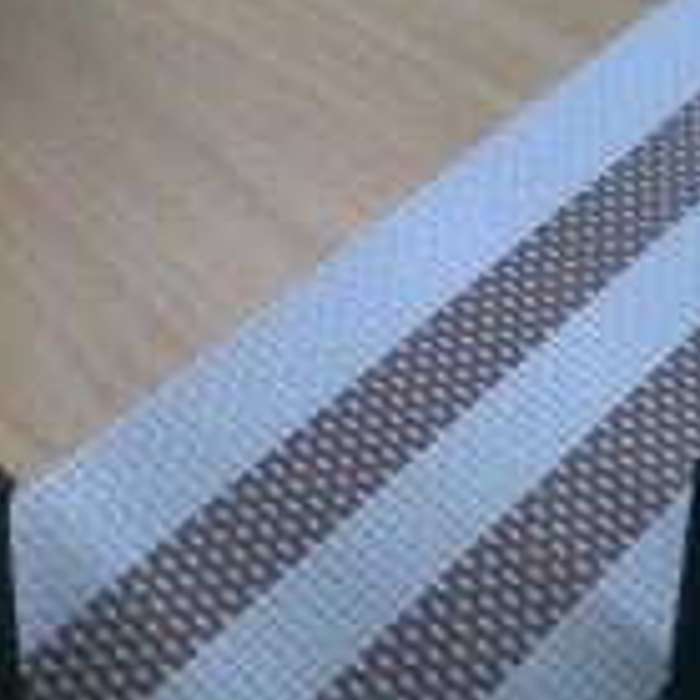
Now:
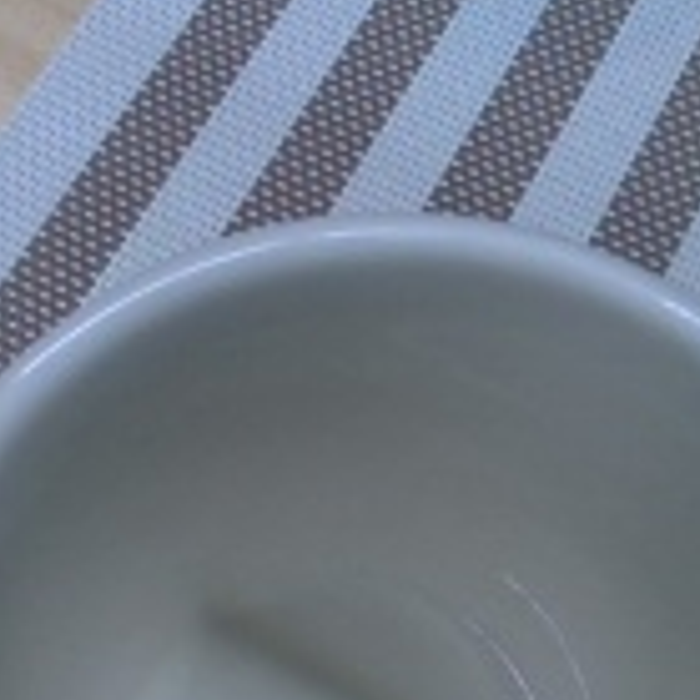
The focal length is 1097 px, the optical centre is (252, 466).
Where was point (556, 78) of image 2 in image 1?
out of view
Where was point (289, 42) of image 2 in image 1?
out of view
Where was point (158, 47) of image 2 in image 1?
out of view
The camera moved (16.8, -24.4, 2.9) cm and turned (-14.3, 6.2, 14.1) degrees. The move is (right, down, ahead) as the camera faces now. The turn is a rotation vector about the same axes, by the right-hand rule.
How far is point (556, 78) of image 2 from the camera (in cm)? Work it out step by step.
Same point in image 1: out of view, so can't triangulate
Depth by eye ≈ 16.2 cm
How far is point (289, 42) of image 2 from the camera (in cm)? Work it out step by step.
Same point in image 1: out of view, so can't triangulate
Depth by eye ≈ 16.4 cm
